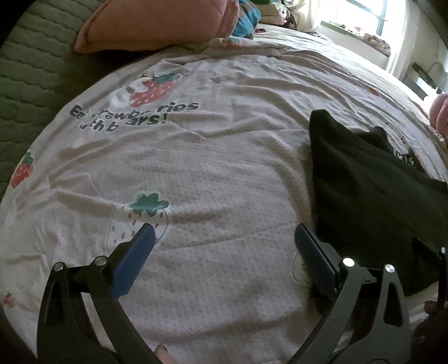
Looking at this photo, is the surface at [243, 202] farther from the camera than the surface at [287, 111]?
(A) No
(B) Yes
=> A
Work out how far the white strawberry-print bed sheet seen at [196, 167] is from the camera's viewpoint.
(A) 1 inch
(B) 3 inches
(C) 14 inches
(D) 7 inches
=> D
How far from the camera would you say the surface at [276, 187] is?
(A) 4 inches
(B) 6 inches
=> B
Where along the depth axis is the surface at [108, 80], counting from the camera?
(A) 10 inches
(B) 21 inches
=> A
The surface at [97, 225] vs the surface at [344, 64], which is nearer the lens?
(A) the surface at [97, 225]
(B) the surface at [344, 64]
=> A
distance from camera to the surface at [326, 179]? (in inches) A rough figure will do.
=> 6 inches.
